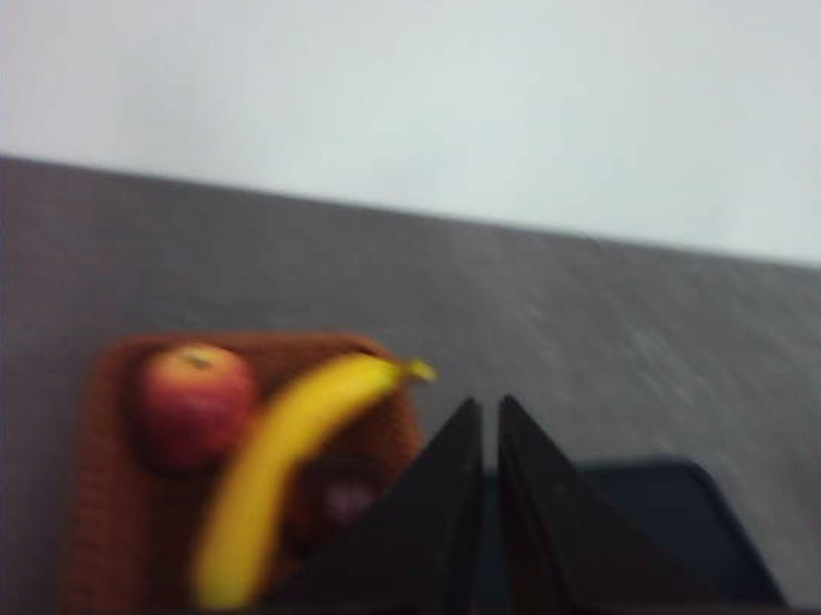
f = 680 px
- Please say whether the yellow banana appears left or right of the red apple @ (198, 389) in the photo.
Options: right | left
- right
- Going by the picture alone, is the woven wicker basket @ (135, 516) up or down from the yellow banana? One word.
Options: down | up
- down
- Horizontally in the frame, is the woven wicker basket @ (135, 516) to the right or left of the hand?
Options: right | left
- left
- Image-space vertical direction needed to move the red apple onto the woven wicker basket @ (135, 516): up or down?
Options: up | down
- down
